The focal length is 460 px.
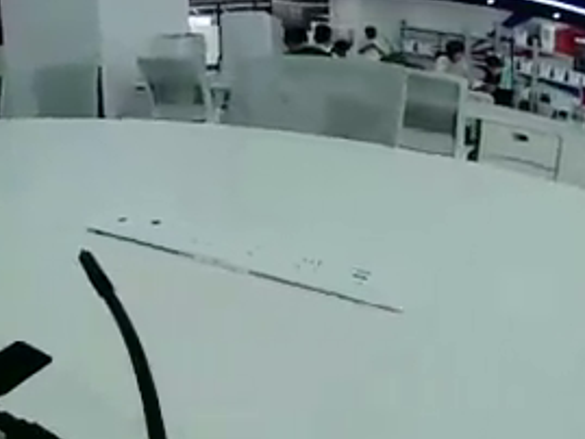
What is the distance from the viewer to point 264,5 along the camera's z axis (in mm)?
5683

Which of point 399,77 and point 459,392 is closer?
point 459,392

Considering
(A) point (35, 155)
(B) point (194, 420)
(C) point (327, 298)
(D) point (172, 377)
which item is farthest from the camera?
(A) point (35, 155)

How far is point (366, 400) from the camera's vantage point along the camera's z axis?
0.229 meters

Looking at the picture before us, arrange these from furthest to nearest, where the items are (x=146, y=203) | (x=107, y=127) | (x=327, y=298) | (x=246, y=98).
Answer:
(x=246, y=98) → (x=107, y=127) → (x=146, y=203) → (x=327, y=298)

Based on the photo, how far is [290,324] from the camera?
0.958 feet

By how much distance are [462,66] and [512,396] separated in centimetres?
584.6

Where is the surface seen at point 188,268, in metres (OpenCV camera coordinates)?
(-0.082, 0.039, 0.355)

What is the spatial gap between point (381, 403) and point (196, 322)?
127 mm

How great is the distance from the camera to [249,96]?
3.607 ft

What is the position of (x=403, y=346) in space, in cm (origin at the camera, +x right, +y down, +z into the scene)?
(7.3, 7.7, 27.8)

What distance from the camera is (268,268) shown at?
36.3 cm

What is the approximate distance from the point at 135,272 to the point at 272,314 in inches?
4.56

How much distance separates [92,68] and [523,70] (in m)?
4.794

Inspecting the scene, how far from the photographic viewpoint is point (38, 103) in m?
2.710

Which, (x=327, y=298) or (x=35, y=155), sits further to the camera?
(x=35, y=155)

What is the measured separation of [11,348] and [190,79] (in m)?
2.451

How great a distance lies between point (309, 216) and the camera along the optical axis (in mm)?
482

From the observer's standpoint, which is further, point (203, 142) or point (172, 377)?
point (203, 142)

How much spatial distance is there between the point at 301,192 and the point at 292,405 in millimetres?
363

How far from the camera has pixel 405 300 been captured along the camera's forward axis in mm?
333

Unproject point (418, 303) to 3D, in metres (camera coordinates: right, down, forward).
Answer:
(0.096, 0.059, 0.331)

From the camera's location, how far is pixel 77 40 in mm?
2505
